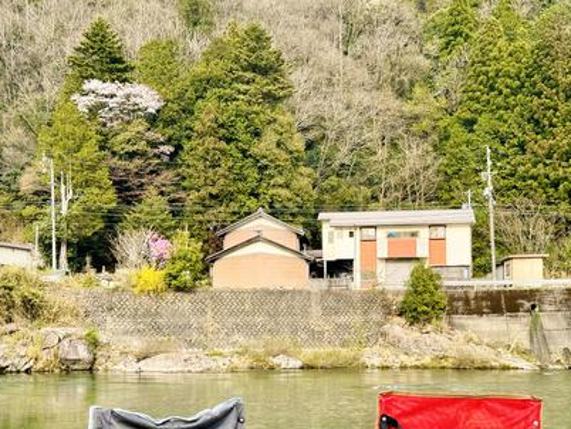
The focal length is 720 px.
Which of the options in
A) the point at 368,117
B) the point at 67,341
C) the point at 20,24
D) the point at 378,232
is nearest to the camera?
the point at 67,341

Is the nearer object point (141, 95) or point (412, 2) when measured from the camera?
point (141, 95)

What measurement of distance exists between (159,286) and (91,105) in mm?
11953

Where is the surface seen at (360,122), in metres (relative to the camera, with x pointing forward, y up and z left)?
(36.41, 4.48, -3.69)

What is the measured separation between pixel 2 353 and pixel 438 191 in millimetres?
20813

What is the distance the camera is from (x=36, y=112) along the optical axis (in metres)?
37.5

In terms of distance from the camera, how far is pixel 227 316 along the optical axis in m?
23.2

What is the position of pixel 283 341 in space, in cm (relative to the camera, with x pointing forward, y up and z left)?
(2199, -392, 7)

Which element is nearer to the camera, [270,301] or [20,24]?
[270,301]

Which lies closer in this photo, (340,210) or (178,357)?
(178,357)

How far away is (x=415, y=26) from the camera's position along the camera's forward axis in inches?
1830

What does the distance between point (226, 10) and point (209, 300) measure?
31334 millimetres

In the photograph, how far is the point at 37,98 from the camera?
127ft

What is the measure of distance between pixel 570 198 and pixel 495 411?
29173 millimetres

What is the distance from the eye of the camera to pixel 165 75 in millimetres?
35490

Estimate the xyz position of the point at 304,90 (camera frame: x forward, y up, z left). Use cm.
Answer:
(3798, 633, -98)

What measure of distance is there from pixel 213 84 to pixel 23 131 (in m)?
10.0

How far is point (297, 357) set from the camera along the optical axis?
823 inches

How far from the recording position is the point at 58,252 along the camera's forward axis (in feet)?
99.0

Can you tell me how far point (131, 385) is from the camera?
1616 cm

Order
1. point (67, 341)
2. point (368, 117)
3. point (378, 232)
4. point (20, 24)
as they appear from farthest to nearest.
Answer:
point (20, 24), point (368, 117), point (378, 232), point (67, 341)

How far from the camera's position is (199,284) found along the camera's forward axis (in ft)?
82.6

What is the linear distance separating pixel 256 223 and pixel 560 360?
1254cm
